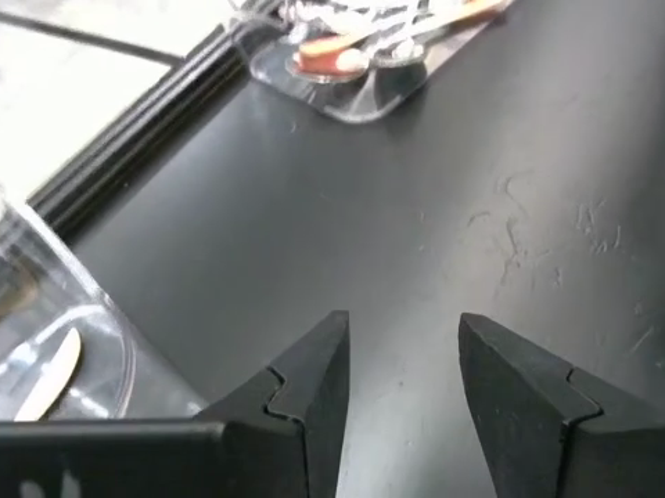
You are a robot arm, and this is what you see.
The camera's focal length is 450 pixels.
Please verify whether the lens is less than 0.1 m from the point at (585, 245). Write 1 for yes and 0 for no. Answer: 0
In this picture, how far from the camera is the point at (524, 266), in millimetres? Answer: Its depth is about 236 mm.
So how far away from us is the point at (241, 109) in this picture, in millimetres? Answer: Roughly 358 mm from the viewpoint.
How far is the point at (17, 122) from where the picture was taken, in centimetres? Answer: Maybe 193.8 cm.
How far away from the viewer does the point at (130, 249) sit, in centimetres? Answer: That's 29.7 cm.
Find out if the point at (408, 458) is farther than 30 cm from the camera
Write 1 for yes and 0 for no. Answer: 0
